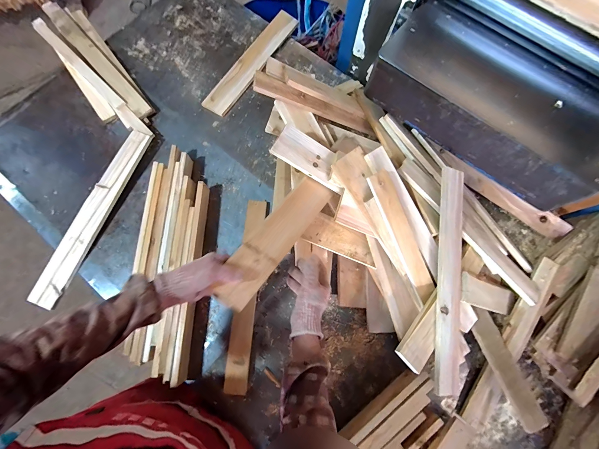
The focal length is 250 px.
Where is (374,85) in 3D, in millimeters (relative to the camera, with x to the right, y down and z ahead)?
(185, -342, 622)

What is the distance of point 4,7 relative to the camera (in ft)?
4.805

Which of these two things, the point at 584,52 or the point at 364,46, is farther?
the point at 364,46

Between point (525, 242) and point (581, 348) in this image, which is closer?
point (581, 348)

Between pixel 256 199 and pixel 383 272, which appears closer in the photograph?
pixel 383 272

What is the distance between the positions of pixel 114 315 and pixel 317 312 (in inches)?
12.34

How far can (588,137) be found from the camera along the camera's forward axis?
519 millimetres

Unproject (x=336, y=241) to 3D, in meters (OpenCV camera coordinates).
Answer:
(0.090, 0.040, 0.618)

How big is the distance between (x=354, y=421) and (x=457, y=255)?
44.5 cm

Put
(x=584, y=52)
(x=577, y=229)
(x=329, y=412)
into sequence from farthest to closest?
(x=577, y=229), (x=584, y=52), (x=329, y=412)

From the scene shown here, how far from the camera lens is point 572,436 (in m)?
0.578

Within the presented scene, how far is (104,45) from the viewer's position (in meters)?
0.839

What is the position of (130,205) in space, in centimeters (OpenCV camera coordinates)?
(-48.7, -5.6, 72.9)

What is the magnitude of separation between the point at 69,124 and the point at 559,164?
1.294m

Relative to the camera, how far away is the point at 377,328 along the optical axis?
2.113 feet

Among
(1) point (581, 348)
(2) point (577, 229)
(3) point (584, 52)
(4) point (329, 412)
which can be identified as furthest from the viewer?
(2) point (577, 229)

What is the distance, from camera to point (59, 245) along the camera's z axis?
67.0 centimetres

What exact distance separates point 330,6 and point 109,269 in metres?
1.398

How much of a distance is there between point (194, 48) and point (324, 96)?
0.558 m

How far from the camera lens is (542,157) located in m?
0.509

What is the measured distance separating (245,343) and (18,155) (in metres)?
0.897

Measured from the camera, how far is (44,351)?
1.030 ft

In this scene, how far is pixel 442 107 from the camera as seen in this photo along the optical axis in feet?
1.839
